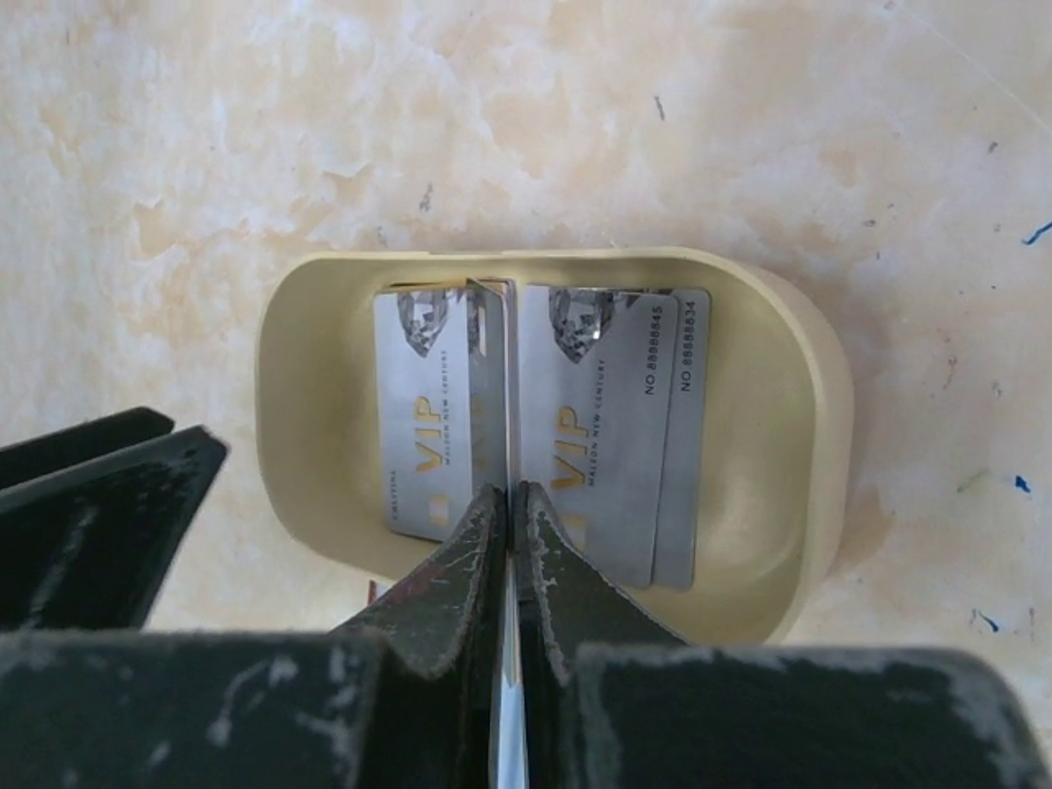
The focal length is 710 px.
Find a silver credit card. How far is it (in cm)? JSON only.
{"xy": [674, 546], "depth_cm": 20.2}
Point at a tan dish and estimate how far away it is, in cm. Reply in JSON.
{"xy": [776, 431], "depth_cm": 18.4}
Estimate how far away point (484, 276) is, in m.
0.225
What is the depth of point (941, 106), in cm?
16.1
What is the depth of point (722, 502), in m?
0.195
